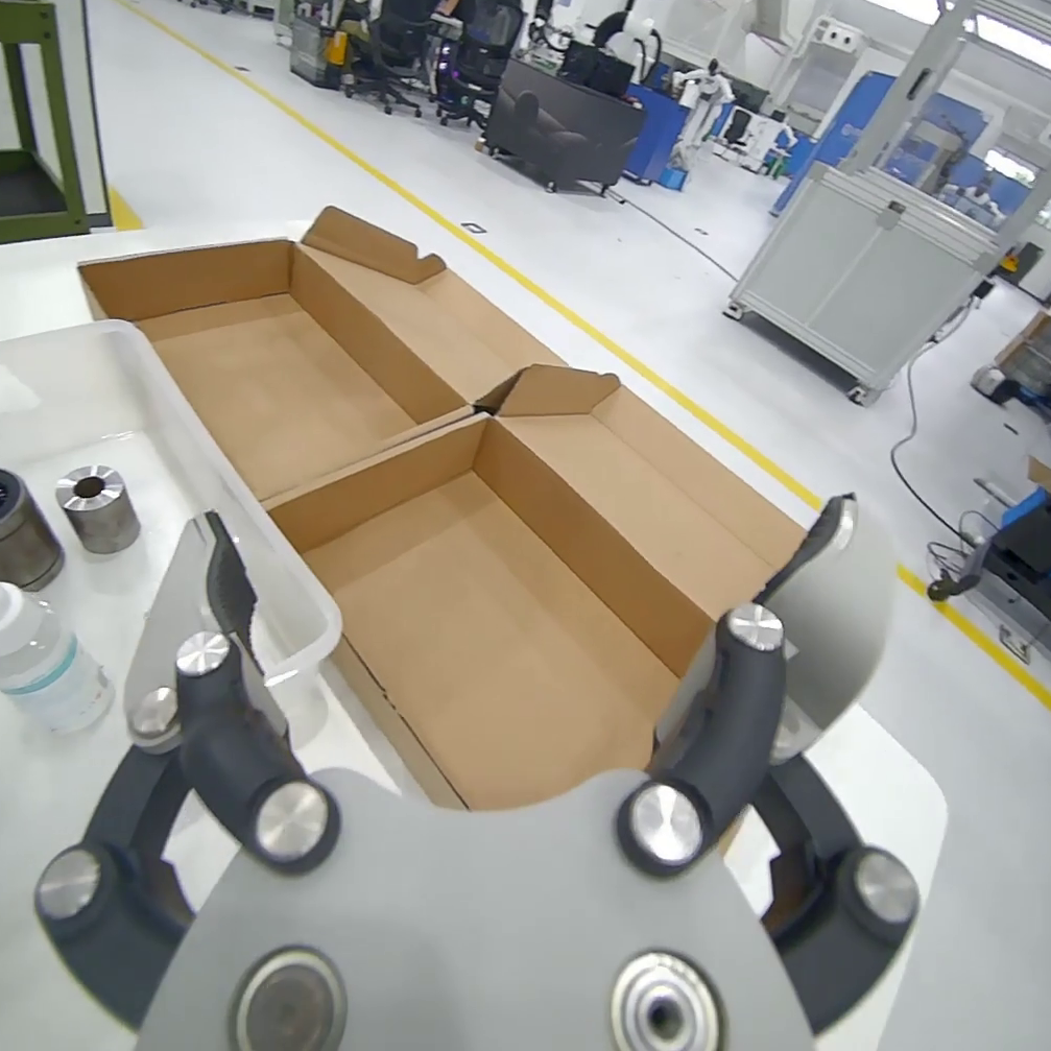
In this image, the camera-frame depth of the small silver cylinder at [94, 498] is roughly 32 cm.
